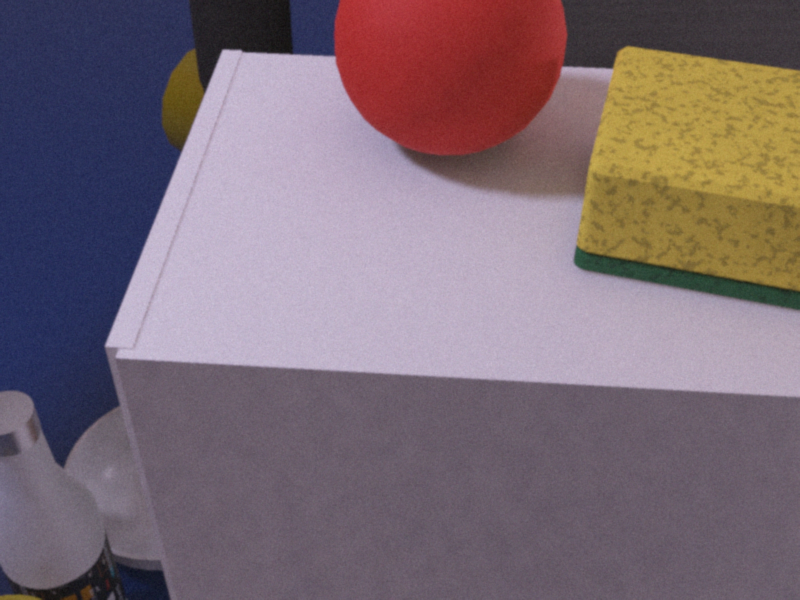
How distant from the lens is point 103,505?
2.419ft

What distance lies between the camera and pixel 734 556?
30.9cm

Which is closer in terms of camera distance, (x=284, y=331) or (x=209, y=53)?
(x=284, y=331)

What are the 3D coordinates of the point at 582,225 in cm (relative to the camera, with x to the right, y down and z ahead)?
(5.2, -2.1, 28.6)

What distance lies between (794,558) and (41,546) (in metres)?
0.404

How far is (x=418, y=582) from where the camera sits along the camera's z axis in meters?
0.330

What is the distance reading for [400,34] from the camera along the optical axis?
29.4 centimetres

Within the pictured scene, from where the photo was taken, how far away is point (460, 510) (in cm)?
30.3

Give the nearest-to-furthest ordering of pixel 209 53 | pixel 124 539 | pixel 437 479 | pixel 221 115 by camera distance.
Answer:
pixel 437 479, pixel 221 115, pixel 124 539, pixel 209 53

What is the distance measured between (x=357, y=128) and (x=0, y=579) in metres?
0.512

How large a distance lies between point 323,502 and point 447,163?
0.117m

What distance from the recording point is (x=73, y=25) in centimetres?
130.5

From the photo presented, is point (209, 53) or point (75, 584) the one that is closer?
point (75, 584)

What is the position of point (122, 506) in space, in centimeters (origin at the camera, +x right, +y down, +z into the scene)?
(-20.5, 15.2, 74.7)

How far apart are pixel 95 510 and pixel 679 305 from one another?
408mm

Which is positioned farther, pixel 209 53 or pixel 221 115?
pixel 209 53

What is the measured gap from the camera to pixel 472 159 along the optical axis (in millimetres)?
337

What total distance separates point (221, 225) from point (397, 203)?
5.5cm

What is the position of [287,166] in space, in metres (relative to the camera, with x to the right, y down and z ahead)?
(-0.037, -0.044, 0.333)

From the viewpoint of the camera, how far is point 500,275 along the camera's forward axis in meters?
0.294

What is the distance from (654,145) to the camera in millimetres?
279

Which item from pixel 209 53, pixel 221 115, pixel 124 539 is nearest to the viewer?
pixel 221 115

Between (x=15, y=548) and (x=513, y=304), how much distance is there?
387 millimetres
